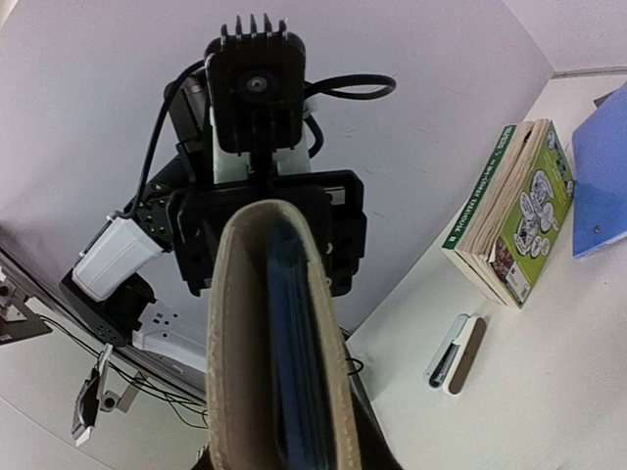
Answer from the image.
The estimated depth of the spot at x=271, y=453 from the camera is 61 mm.
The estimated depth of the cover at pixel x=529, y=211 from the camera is 317 mm.
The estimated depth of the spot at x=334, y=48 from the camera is 508 mm.
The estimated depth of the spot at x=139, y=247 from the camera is 298 mm.
